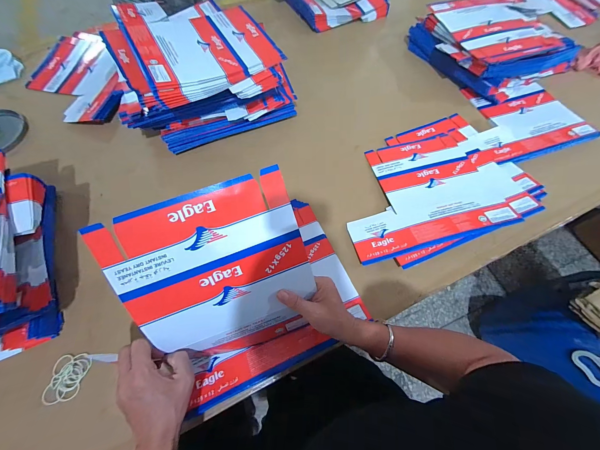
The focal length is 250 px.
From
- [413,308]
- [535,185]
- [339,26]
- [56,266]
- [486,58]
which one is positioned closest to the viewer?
[56,266]

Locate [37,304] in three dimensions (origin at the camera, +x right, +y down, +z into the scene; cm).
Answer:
(-46.6, 14.1, 45.2)

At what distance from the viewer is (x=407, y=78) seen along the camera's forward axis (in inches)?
32.39

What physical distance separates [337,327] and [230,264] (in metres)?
0.171

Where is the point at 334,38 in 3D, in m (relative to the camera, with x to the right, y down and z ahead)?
(0.121, -0.662, 0.903)

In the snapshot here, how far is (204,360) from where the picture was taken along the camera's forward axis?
436 millimetres

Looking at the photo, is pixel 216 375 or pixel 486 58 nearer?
pixel 216 375

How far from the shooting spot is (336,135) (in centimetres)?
70.0

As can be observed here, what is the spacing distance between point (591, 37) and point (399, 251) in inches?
51.42

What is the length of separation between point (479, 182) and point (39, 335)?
954 millimetres

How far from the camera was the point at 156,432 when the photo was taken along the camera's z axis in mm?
309

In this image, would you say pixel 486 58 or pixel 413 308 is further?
pixel 413 308

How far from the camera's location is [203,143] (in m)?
0.678

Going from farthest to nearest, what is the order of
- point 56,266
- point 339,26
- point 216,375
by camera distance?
point 339,26 → point 56,266 → point 216,375

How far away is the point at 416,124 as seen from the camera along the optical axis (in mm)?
746

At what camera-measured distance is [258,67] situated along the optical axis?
57.2 cm

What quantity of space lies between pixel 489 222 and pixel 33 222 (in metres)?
0.862

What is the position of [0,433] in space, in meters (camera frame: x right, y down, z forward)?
(-0.510, 0.354, 0.432)

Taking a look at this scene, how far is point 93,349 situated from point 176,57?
0.621 metres

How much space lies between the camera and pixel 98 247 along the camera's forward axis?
383mm

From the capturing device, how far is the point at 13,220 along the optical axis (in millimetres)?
428

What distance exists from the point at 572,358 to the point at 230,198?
3.604 feet

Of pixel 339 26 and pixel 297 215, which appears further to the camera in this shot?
pixel 339 26
